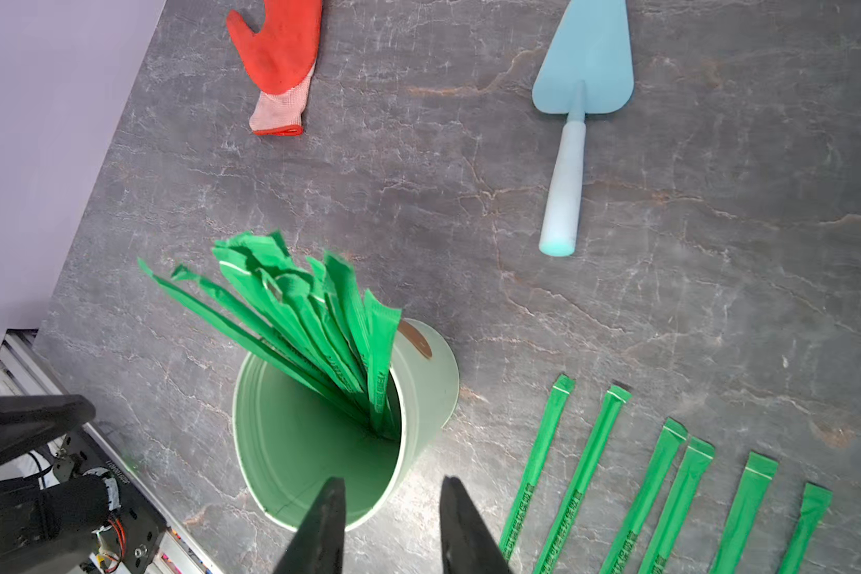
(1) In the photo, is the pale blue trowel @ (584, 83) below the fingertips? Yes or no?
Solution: no
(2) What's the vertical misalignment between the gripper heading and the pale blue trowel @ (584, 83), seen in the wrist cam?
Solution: up 11.0 centimeters
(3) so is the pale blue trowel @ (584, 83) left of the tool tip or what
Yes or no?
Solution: no
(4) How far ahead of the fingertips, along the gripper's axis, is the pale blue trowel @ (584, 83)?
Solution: 26.7 centimeters
